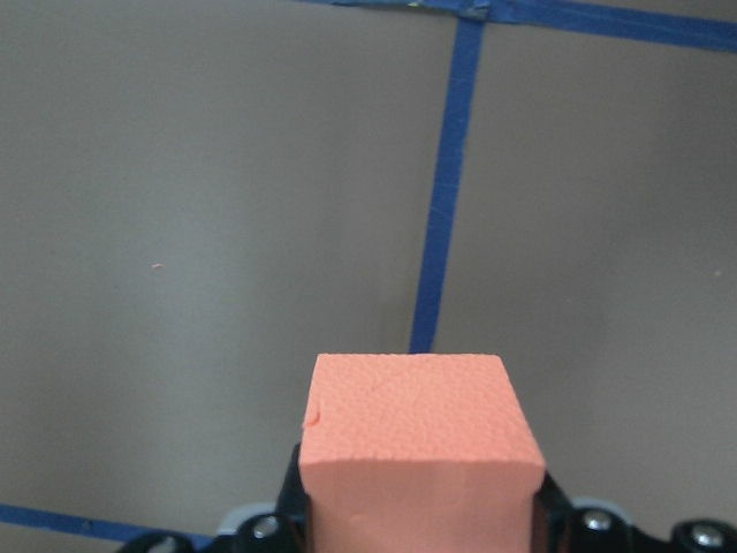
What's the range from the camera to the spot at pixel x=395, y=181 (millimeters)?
203
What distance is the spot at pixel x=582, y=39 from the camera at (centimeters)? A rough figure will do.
19
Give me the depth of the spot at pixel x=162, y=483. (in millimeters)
237
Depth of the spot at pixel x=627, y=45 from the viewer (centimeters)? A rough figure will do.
19
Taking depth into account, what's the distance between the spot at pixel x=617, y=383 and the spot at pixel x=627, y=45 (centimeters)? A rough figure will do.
13
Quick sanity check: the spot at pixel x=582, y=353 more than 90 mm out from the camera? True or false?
true
